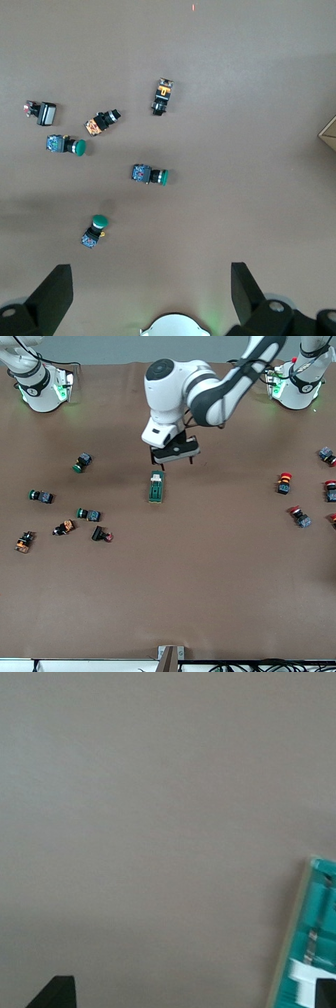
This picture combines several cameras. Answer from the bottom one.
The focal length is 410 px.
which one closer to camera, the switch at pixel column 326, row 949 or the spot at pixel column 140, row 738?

Should be the switch at pixel column 326, row 949.

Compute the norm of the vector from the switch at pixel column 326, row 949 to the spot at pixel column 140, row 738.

Just about 21.1cm.

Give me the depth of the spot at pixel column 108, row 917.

The spot at pixel column 108, row 917 sits about 32.2cm away.

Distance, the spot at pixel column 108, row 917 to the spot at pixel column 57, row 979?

~17.0cm

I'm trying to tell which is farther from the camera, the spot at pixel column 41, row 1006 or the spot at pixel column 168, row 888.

The spot at pixel column 168, row 888 is the more distant one.

